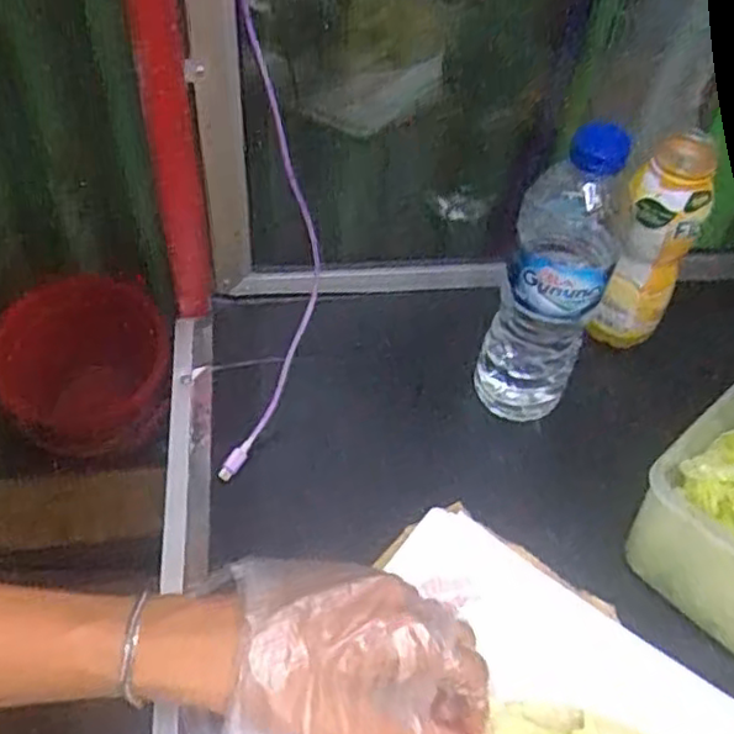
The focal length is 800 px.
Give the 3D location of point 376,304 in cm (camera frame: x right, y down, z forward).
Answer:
(0.8, -5.3, 67.4)

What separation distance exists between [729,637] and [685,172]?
30.4cm

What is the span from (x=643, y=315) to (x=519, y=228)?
0.173 metres

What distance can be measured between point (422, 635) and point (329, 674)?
4.7cm

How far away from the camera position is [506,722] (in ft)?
1.520

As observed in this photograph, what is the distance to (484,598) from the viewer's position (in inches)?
20.47

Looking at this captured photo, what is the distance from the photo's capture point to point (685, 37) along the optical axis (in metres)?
0.693

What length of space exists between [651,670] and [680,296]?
37.1 cm

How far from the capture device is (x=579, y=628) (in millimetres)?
511

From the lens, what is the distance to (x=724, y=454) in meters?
0.563

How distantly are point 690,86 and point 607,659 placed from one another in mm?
493

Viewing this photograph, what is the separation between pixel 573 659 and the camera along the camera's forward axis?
1.627 ft

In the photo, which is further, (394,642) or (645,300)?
(645,300)

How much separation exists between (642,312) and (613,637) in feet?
0.843

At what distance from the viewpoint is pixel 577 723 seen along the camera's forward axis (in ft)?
1.496

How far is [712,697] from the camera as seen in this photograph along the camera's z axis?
0.490 meters

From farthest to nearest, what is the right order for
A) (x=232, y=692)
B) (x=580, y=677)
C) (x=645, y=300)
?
1. (x=645, y=300)
2. (x=580, y=677)
3. (x=232, y=692)

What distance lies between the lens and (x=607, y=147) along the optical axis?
18.68 inches

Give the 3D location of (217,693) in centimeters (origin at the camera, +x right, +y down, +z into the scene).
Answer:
(-6.9, 15.2, 36.7)

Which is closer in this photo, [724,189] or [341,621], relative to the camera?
[341,621]

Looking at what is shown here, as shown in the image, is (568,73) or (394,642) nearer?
(394,642)

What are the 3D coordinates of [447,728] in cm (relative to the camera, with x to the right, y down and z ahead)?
(4.1, 18.6, 41.1)

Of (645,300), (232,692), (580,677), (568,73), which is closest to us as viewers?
(232,692)
